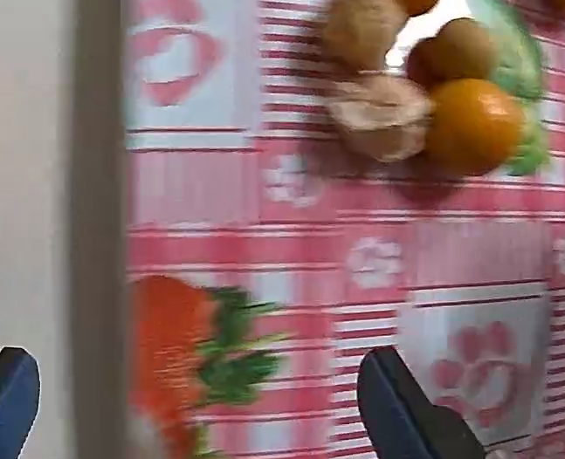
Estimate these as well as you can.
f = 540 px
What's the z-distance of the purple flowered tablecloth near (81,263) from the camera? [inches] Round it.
No purple flowered tablecloth in view, so I can't say.
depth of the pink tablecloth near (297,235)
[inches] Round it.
7 inches
